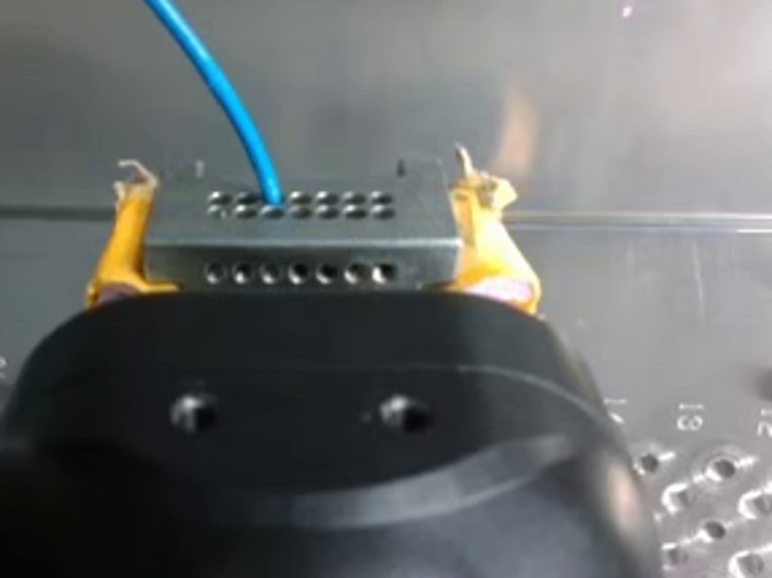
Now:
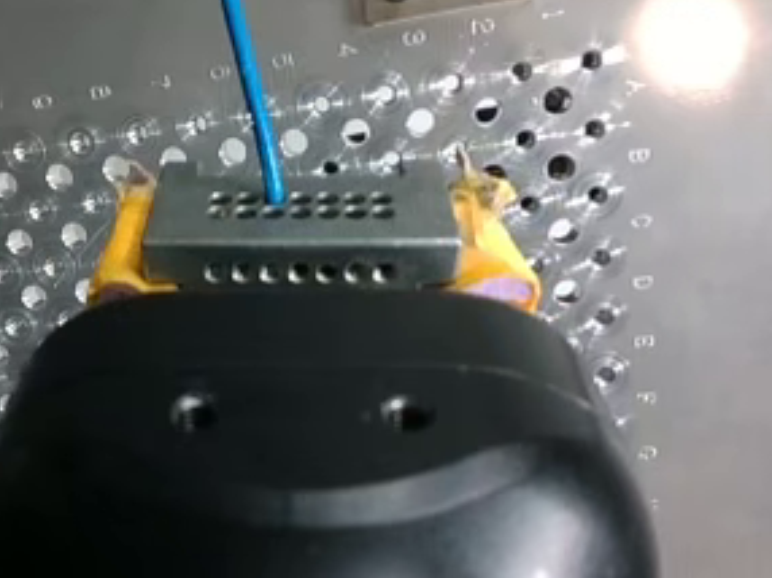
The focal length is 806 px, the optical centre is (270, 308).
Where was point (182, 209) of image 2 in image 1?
moved
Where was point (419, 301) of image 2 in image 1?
on the gripper
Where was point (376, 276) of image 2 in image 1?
moved
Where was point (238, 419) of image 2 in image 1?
on the gripper
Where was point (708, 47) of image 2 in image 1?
out of view
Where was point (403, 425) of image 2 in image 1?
on the gripper
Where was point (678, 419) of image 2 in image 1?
out of view
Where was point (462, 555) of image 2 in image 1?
on the gripper
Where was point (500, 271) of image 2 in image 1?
moved
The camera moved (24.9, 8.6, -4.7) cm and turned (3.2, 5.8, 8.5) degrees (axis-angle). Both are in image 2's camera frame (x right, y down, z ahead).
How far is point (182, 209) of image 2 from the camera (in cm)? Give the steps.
In image 1: it moved, so can't triangulate
Estimated depth ~ 12.7 cm
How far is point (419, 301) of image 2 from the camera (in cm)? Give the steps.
In image 1: it moves with the camera, so can't triangulate
Estimated depth ~ 9.3 cm
